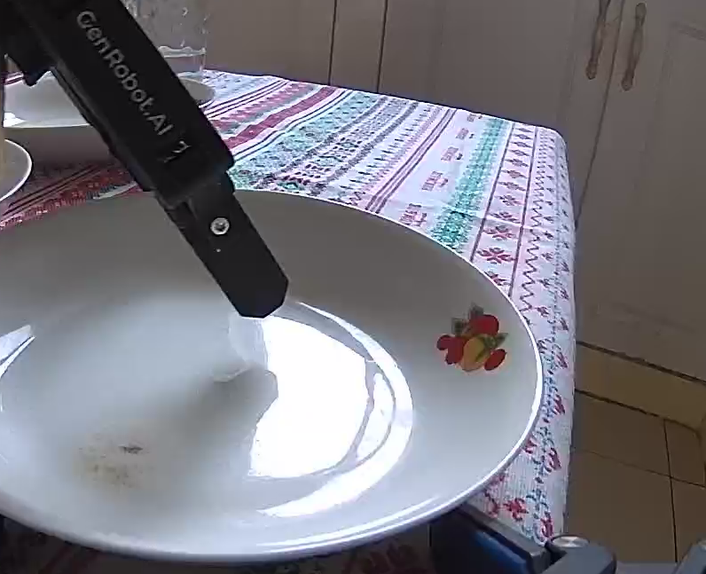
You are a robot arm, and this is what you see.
Camera-wise, the tiled floor or point <475, 349>, which is closer? It may not be in the frame, in which case answer "NOT_FOUND".
point <475, 349>
I'd like the distance from the camera to the patterned tablecloth near <427, 163>. [millimetres] Leave out the unit. It may not be in the frame, in which case answer "NOT_FOUND".
434
For point <345, 156> and point <215, 348>, whose distance to the camera is larger?
point <345, 156>
